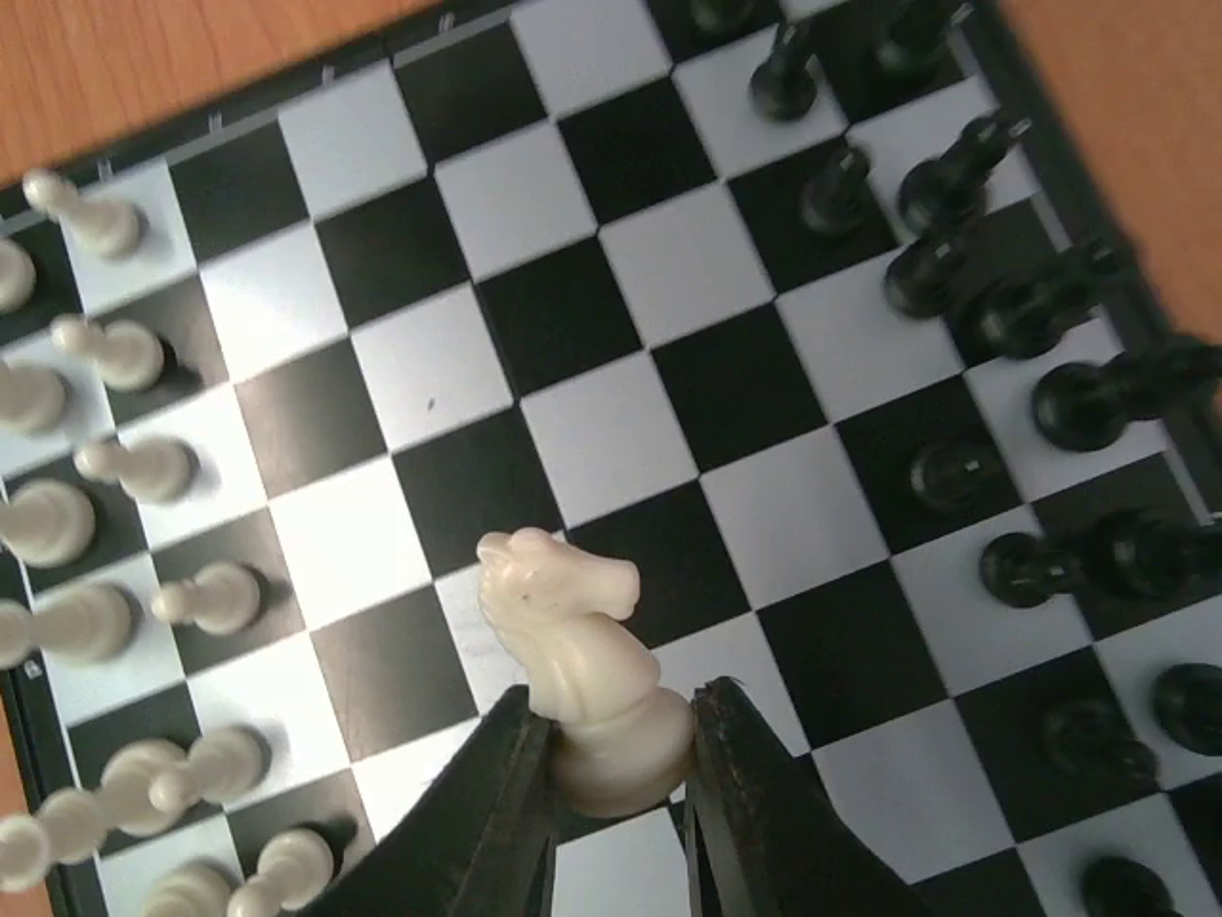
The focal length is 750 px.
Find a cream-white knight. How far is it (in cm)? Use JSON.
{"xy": [558, 600], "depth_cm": 8.0}
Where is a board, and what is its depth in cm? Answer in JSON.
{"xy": [478, 276], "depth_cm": 17.9}
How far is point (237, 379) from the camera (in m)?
0.181
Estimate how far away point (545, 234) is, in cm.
17.9
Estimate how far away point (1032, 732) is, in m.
0.154
